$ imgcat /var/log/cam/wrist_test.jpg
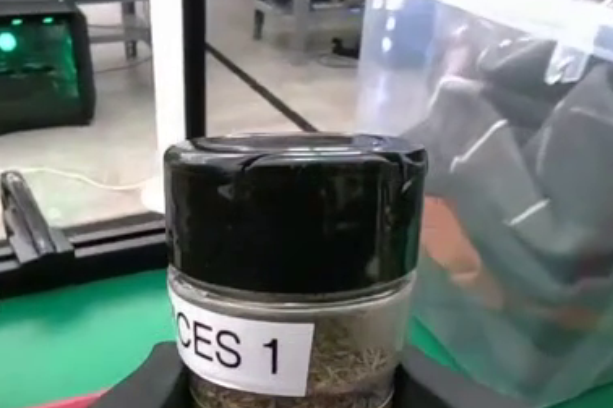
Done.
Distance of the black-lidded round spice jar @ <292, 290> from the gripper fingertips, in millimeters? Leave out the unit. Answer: 40
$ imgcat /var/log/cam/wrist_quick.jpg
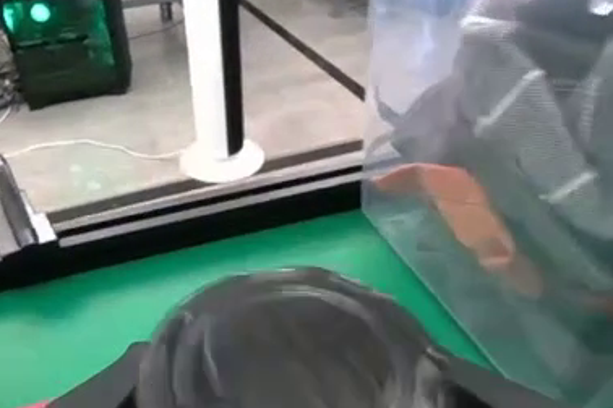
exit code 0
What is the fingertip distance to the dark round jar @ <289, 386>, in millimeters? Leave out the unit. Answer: 34
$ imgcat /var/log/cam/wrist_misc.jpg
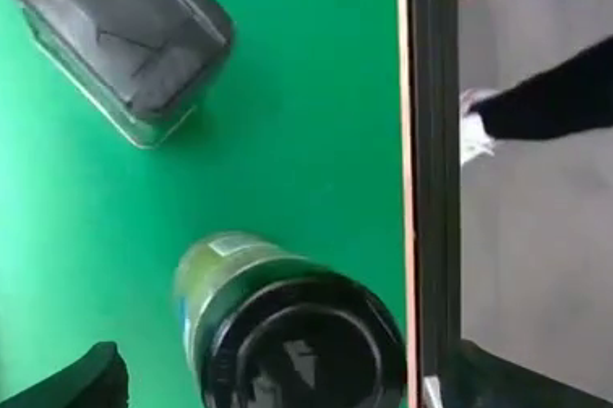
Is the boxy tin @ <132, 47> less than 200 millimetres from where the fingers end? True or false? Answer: true
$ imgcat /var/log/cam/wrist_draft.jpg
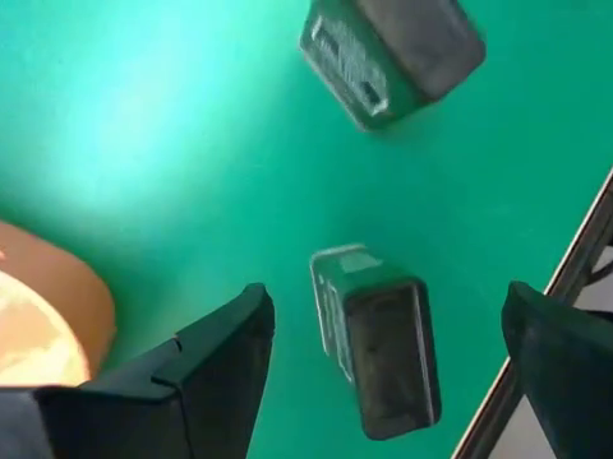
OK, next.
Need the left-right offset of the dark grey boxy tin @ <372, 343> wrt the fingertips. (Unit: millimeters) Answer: left: 2
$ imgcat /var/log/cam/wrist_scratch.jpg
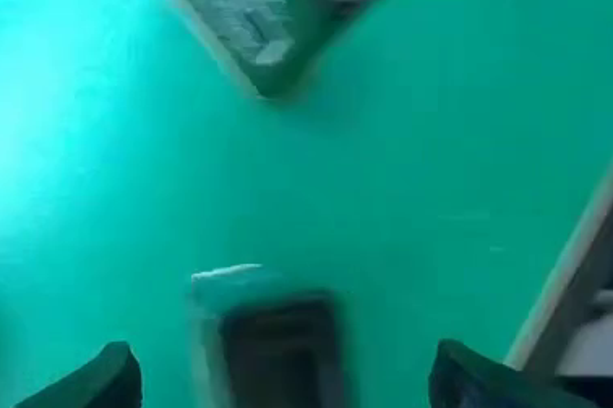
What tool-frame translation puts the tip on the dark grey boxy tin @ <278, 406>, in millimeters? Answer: left: 1, down: 12, forward: 5
